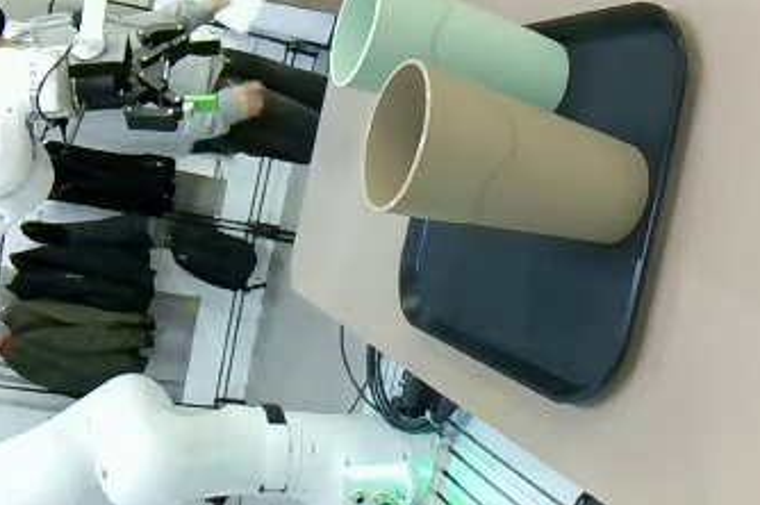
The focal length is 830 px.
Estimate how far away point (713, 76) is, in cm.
45.0
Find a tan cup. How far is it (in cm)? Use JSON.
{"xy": [463, 153], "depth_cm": 42.3}
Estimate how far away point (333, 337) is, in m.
3.417
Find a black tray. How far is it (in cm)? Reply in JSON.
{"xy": [538, 305], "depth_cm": 58.5}
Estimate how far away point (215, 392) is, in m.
4.493
